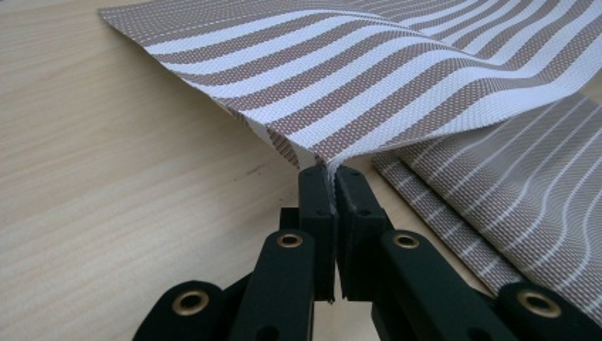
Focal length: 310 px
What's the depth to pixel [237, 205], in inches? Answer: 7.1 inches
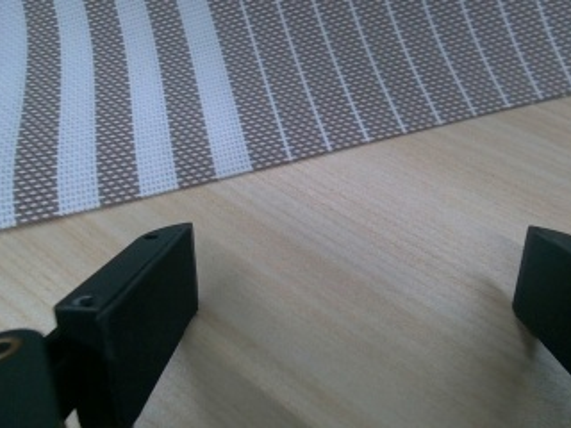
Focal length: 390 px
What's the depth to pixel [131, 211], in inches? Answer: 4.7 inches
